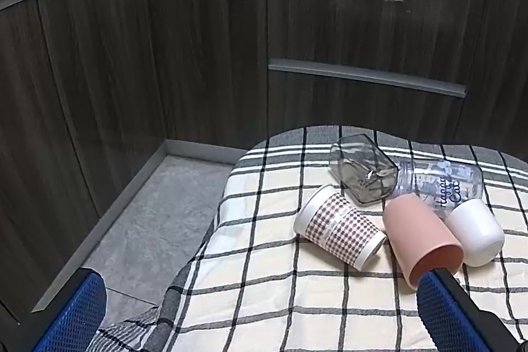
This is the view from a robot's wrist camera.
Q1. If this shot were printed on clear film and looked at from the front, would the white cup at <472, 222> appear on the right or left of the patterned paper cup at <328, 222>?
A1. right

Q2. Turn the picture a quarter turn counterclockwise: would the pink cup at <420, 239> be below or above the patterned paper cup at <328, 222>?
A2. above

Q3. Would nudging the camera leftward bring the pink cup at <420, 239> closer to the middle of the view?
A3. no

